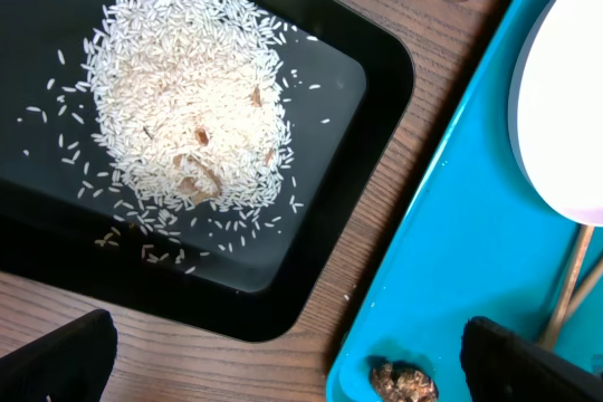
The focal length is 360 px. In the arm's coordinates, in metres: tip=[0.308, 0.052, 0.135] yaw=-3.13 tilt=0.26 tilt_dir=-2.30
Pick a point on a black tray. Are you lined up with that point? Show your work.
Black tray: pixel (17, 227)
Where the gripper would land: (249, 198)
Offset right in the picture ≈ -0.133 m
Offset up in the picture ≈ -0.012 m
Picture right, in the arm's axes = (cos(yaw), sin(yaw)) = (cos(-3.13), sin(-3.13)) = (-1.000, -0.012)
Picture up, in the arm's axes = (-sin(yaw), cos(yaw)) = (0.012, -1.000)
Move = offset right × picture right + offset up × picture up = -0.133 × (-1.000, -0.012) + (-0.012) × (0.012, -1.000) = (0.133, 0.014) m
Target = tip + move = (0.308, 0.052) + (0.133, 0.014) = (0.441, 0.066) m
Distance to move = √(0.133² + 0.014²) = 0.134 m
Lined up (within 0.02 m)? 0.134 ≥ 0.02, so no
